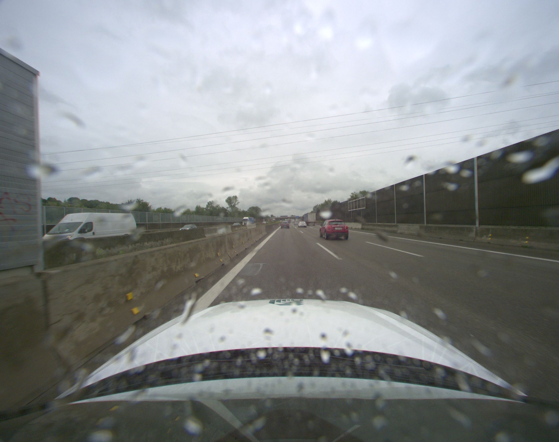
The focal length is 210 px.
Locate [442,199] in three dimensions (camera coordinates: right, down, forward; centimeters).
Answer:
(1496, -188, 1972)

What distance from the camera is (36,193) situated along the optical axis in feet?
14.2

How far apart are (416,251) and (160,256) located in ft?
33.5

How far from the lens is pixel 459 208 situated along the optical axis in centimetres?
1783

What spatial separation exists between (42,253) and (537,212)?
2152cm

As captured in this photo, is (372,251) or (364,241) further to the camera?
(364,241)

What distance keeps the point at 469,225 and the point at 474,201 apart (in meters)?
1.94

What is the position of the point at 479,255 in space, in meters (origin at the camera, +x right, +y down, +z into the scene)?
(7.86, 1.41, 8.40)

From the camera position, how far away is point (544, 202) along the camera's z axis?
11879 millimetres

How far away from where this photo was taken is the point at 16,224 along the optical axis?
157 inches

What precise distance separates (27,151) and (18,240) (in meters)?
1.75

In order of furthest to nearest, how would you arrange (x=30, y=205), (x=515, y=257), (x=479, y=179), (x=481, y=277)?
(x=479, y=179) → (x=515, y=257) → (x=481, y=277) → (x=30, y=205)

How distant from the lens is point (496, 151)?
14579mm

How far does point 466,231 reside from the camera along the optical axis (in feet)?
49.8

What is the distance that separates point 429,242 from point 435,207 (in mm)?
9565

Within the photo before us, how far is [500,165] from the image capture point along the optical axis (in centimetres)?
1428

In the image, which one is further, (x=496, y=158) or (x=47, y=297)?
(x=496, y=158)

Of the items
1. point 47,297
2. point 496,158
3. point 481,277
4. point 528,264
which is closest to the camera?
point 47,297

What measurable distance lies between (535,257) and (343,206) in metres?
46.9

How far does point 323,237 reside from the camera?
1810 cm

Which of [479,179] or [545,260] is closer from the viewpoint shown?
[545,260]

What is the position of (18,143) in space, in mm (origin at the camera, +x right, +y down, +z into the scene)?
(-5094, -1454, 4023)

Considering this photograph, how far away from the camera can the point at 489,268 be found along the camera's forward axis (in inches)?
244
